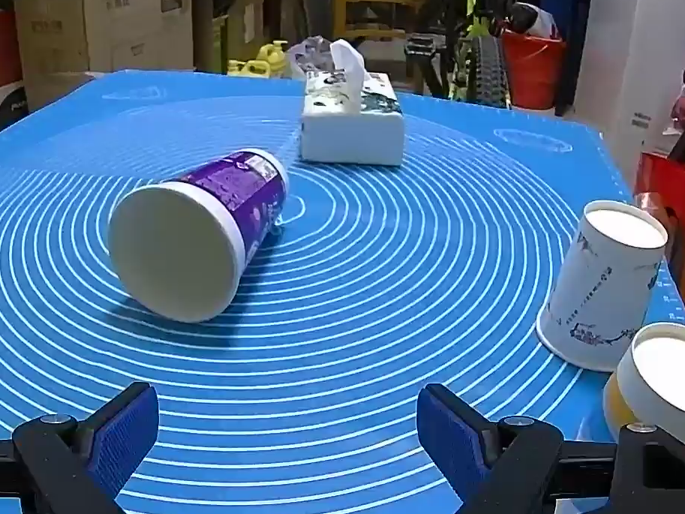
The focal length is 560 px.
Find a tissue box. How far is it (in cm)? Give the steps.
Pixel: (337, 135)
Opposite edges: (302, 115), (403, 120)
Apparent size = √((403 − 302)² + (120 − 115)²) = 101 px
Real size ≈ 8.7 cm
Depth = focal length × real size / apparent size = 560 × 8.7 / 101 = 48.2 cm
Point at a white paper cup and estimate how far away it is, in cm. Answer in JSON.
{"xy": [591, 314], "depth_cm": 27.0}
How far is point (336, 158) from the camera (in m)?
0.488
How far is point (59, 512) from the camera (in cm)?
6.4
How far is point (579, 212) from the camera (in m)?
0.433
